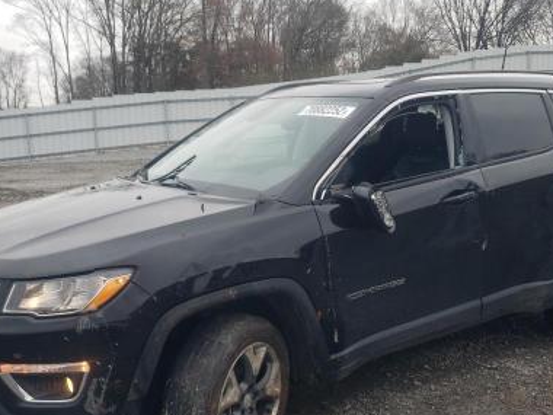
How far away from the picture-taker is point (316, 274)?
3471 mm

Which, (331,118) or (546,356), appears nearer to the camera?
(331,118)

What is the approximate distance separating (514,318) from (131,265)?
362 centimetres

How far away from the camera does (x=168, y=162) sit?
182 inches

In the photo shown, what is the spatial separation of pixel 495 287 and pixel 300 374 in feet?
4.78

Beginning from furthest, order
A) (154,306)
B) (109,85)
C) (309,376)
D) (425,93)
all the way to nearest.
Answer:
(109,85), (425,93), (309,376), (154,306)

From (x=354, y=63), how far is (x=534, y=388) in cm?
5643

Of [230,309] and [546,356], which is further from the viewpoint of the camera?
[546,356]

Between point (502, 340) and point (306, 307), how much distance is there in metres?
2.29

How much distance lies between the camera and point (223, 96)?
2761 cm

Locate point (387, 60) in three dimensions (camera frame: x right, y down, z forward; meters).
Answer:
(8.41, -11.04, 56.43)

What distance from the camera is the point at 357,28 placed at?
60.4m

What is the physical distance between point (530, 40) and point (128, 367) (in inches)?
2875

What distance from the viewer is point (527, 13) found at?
68640 mm

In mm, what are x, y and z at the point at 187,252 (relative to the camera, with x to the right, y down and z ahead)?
(-377, 191, 3115)

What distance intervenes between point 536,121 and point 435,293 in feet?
5.03

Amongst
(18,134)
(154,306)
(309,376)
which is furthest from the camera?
(18,134)

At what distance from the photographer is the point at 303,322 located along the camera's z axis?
343 cm

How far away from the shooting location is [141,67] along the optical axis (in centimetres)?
5635

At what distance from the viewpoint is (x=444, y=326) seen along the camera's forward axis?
4079mm

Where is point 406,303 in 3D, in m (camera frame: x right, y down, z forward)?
(0.69, 0.51, 3.87)

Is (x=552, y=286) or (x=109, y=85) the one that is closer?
(x=552, y=286)

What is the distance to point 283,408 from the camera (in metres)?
3.51
